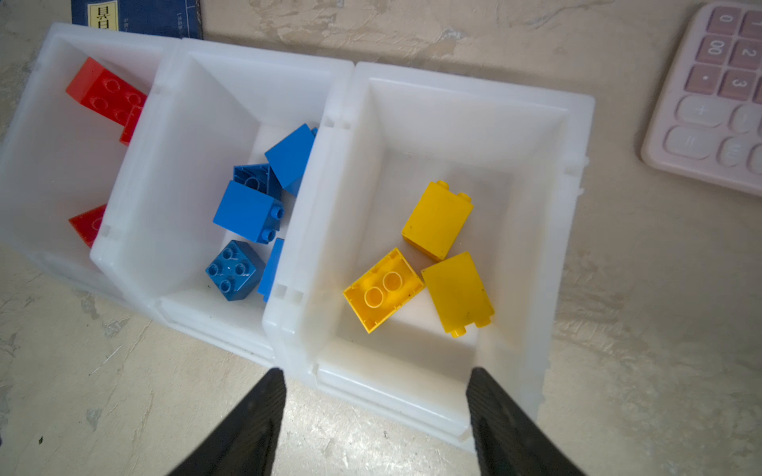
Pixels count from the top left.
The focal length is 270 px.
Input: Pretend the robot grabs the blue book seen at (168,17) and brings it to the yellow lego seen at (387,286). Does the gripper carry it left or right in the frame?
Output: right
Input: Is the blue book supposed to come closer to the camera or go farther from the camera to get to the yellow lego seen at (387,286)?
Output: closer
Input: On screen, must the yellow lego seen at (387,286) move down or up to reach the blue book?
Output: up
